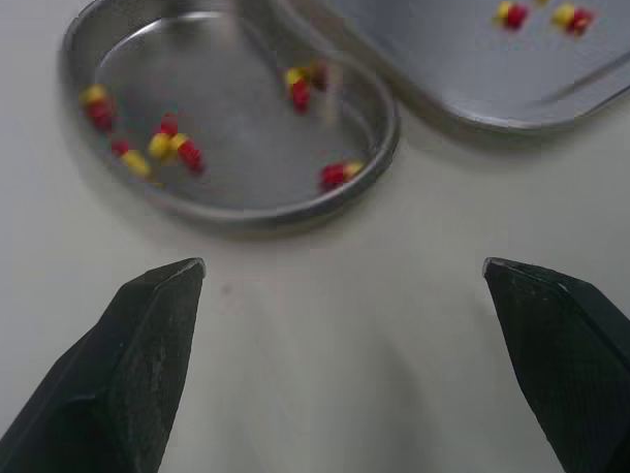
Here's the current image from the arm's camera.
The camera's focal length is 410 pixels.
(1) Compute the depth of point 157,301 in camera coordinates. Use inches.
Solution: Around 2.8 in.
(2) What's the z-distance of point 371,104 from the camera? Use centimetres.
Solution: Around 17.9 cm.
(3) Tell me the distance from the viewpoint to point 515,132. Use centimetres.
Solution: Around 17.1 cm.
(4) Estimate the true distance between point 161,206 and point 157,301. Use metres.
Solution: Around 0.088 m.
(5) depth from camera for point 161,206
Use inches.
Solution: Around 6.0 in.
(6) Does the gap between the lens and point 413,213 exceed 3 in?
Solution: Yes.
